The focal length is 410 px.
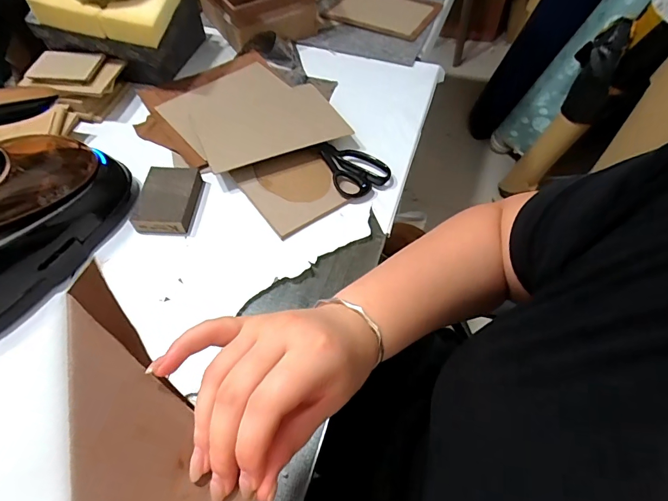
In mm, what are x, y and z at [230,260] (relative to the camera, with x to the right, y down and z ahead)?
(-132, 13, 519)

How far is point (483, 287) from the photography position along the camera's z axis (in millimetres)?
371

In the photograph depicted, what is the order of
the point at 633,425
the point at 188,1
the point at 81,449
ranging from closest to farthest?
the point at 633,425, the point at 81,449, the point at 188,1

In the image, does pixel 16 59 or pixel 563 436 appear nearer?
pixel 563 436

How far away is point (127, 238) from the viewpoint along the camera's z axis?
1.745ft

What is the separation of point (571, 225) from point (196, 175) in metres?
0.464

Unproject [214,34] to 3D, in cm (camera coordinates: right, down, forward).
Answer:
(-24.5, -44.1, 83.7)

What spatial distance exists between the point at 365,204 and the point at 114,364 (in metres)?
0.398

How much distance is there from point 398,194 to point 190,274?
296 millimetres

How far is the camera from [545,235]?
1.041ft

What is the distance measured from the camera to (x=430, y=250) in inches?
14.56

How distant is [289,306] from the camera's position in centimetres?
48.0

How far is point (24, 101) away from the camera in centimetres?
44.8

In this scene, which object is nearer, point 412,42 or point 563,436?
point 563,436

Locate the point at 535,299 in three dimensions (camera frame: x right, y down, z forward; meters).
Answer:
(0.139, 0.034, 0.282)

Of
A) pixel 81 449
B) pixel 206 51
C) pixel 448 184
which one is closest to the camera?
pixel 81 449

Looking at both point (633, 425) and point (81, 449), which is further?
point (81, 449)

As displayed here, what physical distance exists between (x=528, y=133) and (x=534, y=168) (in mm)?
190

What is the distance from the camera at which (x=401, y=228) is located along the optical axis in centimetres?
88.4

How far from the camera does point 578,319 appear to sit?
0.768 ft

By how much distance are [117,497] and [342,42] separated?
0.806 metres

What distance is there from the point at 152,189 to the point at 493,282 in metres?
0.444

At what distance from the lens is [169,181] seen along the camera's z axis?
56.4cm
